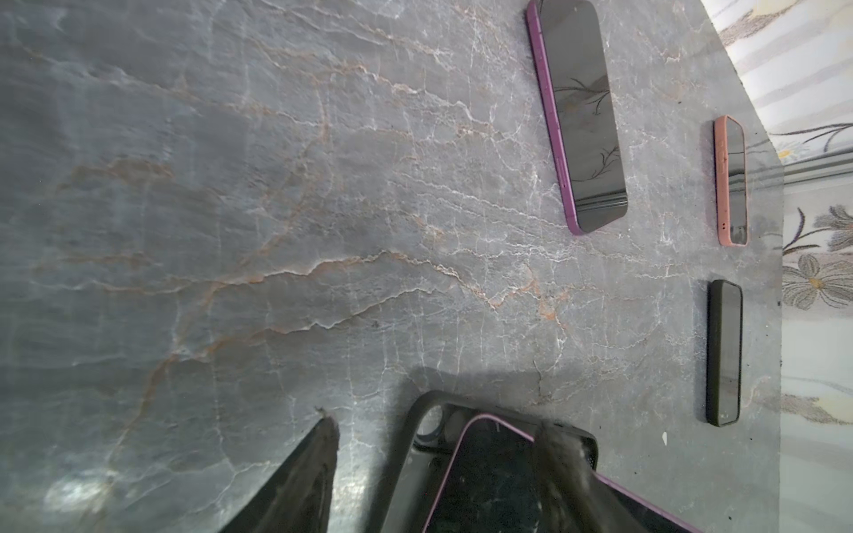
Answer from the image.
1. Which way and how far, horizontally and vertically, to line the fingers up with the purple phone case at (534, 25)?
6.3 centimeters to the right; 12.8 centimeters up
2. Work out how far left or right the matte black phone case at (715, 293) is from the claw.
31.4 centimeters to the right
3. Suppose you drive the end effector forward by 10 centimeters. Would you still come up short of the matte black phone case at (715, 293)?
Yes
4. find the forward offset of the purple phone case at (534, 25) from the fingertips along the approach axis
Approx. 16.4 centimeters
